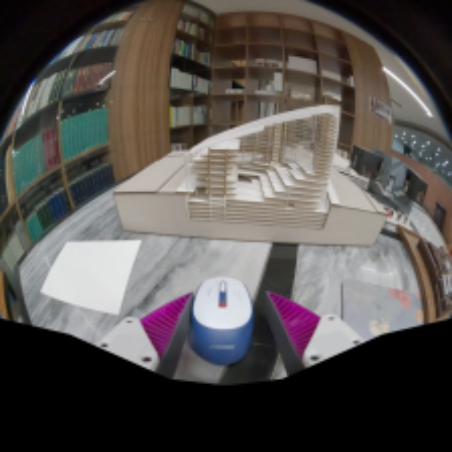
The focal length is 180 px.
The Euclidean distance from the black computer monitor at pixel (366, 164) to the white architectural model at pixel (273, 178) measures 0.447 m.
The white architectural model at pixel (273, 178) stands 0.221 m high.
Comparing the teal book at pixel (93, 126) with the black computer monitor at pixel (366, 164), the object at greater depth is the teal book.
